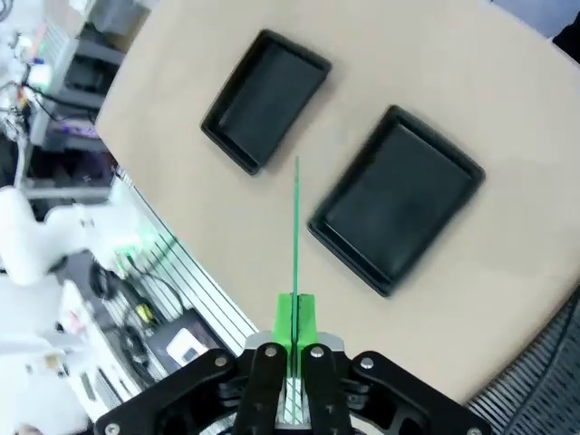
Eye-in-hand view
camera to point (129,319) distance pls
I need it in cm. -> 85.0
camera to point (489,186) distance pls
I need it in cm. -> 33.2
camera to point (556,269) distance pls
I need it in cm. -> 29.2
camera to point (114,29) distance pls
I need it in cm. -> 136.8
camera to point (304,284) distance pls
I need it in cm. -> 45.1
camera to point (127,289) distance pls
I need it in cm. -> 79.4
